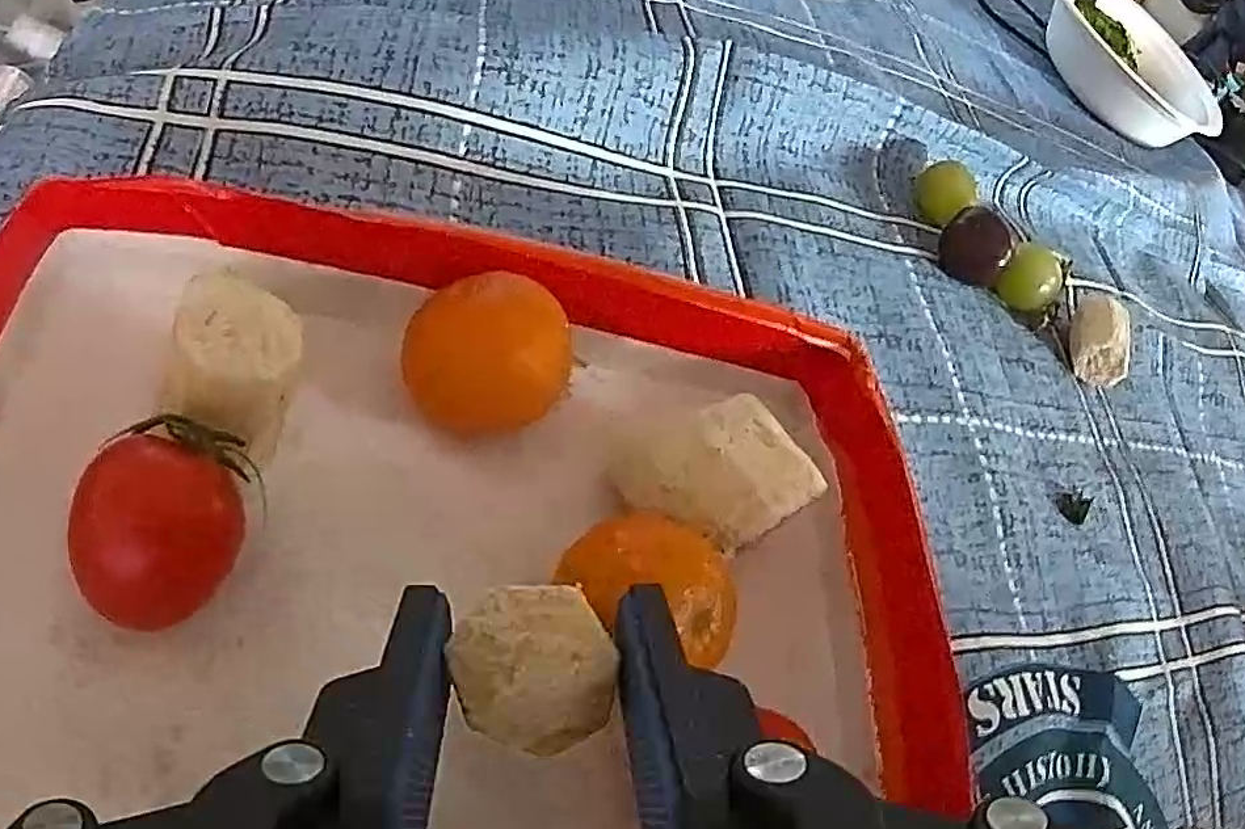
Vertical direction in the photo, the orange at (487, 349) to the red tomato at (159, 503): down.
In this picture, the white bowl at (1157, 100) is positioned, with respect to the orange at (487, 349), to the right.
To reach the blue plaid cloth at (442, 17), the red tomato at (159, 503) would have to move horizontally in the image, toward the right.
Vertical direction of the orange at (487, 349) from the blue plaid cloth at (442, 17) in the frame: down
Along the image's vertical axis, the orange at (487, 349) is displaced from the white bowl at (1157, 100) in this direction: down.
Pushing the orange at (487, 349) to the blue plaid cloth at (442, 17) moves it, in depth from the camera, farther
